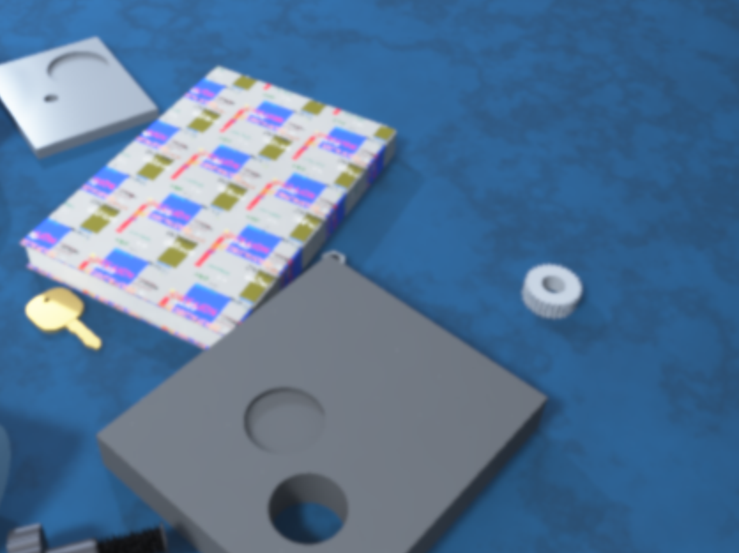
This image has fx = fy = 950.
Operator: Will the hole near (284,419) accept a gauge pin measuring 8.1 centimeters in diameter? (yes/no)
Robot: No.
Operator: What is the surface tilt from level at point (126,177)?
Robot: 0 deg.
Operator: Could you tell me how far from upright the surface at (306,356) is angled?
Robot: 90 deg.
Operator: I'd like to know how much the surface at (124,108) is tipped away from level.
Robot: 2 deg.
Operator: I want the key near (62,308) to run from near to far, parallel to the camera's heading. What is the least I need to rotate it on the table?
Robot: 51 deg.
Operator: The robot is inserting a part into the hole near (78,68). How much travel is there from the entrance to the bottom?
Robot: 0.4 centimeters.
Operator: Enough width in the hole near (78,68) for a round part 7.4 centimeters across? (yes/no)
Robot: No.
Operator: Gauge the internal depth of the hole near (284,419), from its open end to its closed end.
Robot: 0.4 centimeters.
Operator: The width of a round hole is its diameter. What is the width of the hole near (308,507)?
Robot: 3.6 centimeters.
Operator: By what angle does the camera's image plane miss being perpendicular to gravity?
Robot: 44 deg.
